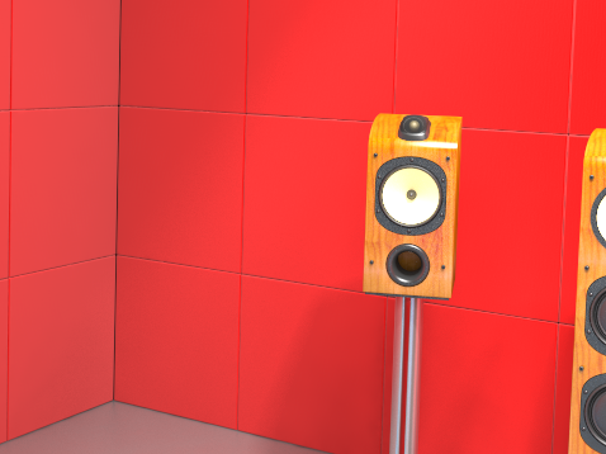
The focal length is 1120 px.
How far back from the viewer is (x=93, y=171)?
3.61 m

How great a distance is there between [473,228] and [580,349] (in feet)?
2.44

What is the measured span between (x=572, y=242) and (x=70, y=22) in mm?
1641

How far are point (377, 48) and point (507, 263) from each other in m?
0.70

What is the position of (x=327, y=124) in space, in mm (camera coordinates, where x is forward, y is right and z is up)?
(3300, 72, 301)

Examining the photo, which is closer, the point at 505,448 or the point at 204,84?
the point at 505,448

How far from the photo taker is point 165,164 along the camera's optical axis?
3.62 metres

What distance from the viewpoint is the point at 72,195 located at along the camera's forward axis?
3.54m

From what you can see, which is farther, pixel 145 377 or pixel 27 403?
pixel 145 377

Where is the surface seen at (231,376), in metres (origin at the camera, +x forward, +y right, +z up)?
(3.58, -0.23, -0.47)

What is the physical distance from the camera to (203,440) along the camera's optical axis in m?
3.49

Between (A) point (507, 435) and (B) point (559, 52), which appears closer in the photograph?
(B) point (559, 52)

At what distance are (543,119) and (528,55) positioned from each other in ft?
0.58

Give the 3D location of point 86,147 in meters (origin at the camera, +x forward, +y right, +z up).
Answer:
(3.57, -0.69, 0.25)

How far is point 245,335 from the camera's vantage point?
11.6 ft

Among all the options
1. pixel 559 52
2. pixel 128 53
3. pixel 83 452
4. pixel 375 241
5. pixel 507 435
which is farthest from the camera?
pixel 128 53

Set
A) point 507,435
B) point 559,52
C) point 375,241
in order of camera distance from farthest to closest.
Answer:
point 507,435 → point 559,52 → point 375,241

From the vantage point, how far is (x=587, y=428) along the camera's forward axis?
244 centimetres

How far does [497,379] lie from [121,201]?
1.37 meters

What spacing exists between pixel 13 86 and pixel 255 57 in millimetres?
729

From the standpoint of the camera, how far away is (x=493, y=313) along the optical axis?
123 inches

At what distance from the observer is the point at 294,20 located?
3.31m

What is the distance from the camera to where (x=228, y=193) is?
3505 mm
